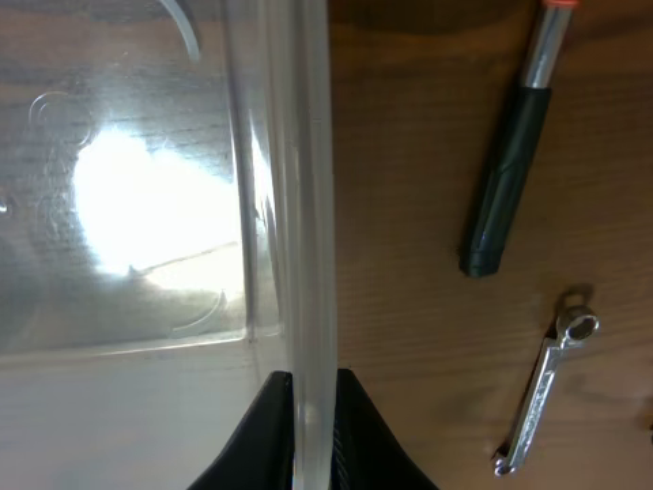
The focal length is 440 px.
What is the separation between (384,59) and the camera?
5.65 inches

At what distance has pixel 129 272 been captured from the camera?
0.571 feet

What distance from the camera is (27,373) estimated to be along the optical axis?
7.81 inches

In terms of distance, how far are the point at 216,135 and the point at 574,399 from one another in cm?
27.7

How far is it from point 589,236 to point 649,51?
8.0 centimetres

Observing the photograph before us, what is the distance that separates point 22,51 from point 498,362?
25.7cm

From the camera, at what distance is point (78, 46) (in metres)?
0.12

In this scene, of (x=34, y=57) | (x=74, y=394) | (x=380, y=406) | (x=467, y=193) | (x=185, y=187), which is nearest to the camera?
(x=34, y=57)

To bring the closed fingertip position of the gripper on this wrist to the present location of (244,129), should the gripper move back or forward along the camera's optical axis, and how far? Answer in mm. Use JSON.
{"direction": "forward", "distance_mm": 54}

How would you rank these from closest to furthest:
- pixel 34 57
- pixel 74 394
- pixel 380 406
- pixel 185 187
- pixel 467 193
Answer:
pixel 34 57 < pixel 185 187 < pixel 467 193 < pixel 74 394 < pixel 380 406

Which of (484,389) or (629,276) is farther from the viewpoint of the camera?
(484,389)

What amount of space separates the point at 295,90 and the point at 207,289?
90 mm

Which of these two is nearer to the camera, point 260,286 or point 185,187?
point 185,187

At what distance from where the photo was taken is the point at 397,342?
0.744 ft

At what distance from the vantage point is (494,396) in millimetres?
272

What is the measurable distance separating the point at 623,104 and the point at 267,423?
0.577ft

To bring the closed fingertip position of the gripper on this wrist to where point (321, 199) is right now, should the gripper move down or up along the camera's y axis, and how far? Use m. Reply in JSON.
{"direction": "up", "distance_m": 0.052}

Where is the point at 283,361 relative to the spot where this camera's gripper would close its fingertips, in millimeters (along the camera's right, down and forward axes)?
(-16, 24, 125)

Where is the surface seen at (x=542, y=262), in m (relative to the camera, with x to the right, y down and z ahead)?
(0.100, 0.008, 0.211)

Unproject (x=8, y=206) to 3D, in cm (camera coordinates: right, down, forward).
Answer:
(-11.2, -1.4, 14.9)

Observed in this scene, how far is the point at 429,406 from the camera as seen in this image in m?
0.27

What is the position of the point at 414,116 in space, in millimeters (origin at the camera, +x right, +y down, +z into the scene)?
(31, -45, 157)

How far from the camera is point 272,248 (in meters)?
0.18

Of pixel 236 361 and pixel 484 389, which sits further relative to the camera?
pixel 484 389

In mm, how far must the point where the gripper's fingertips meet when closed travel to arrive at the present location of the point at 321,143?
94

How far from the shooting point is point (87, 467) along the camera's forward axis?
25.1cm

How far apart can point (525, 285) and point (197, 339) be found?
6.24 inches
